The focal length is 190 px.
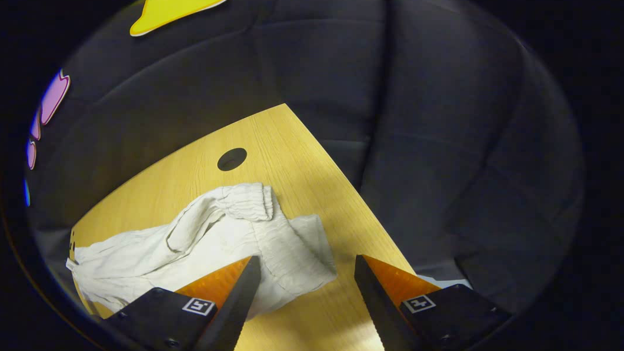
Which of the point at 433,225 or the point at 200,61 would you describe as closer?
the point at 200,61

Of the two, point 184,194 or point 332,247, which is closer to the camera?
point 332,247

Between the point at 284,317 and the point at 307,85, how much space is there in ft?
1.425

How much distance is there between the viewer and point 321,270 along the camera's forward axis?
0.146m

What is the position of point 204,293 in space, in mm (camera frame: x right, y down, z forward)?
(-62, 79, 77)

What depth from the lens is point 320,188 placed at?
0.232m

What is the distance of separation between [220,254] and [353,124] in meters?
0.419

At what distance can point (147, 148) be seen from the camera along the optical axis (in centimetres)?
28.8

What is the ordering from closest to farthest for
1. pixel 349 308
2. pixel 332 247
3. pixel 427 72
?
pixel 349 308 → pixel 332 247 → pixel 427 72

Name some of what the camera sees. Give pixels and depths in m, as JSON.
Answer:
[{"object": "trousers", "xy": [229, 234], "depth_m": 0.170}]

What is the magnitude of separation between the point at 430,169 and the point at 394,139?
0.377 ft

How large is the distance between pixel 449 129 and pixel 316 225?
13.29 inches

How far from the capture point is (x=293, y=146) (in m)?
0.298

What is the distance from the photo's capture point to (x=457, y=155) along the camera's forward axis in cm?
31.2

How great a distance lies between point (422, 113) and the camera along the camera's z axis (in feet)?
1.040

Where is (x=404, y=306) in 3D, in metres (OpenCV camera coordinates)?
(0.047, 0.072, 0.062)

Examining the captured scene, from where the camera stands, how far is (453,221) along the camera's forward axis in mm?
371

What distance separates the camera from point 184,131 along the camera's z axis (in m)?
0.323
